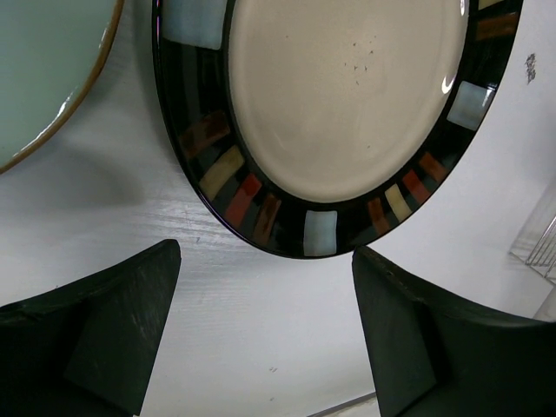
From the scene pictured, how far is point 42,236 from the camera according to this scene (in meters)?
0.143

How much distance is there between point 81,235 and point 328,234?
132 mm

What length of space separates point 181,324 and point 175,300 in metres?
0.020

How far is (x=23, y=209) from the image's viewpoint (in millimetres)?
135

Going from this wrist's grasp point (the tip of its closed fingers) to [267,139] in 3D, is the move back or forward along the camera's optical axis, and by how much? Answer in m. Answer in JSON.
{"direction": "forward", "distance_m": 0.019}

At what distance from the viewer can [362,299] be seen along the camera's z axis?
0.427 ft

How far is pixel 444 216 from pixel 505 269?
0.245 meters

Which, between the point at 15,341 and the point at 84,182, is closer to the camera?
the point at 15,341

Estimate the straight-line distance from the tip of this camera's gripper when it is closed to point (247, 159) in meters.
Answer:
0.044

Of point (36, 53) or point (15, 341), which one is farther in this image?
point (36, 53)

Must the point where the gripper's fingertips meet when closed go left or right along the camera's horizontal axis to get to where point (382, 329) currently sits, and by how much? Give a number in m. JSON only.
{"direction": "right", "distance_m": 0.039}

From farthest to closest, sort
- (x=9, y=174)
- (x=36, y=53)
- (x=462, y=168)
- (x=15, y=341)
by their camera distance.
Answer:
(x=462, y=168) → (x=9, y=174) → (x=36, y=53) → (x=15, y=341)

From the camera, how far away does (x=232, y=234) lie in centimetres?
19.7

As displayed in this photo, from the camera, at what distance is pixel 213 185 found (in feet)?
0.485

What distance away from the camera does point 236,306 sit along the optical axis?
0.224 m

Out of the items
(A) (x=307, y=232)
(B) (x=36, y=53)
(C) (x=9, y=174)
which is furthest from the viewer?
(A) (x=307, y=232)

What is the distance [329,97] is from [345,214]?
0.234 ft

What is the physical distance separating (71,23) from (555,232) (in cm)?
65.1

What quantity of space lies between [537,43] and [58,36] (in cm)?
34.1

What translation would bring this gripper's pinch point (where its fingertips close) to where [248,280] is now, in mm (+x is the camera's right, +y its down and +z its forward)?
(-13, 27, 70)

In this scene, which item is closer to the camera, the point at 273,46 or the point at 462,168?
the point at 273,46

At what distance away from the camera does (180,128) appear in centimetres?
12.8

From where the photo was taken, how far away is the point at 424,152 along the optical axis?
232mm

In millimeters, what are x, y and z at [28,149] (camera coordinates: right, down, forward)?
(-81, -20, 109)

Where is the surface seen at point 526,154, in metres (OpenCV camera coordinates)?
(0.262, -0.061, 0.357)

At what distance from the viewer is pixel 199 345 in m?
0.222

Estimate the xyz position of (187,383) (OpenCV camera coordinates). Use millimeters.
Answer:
(-62, 117, 231)
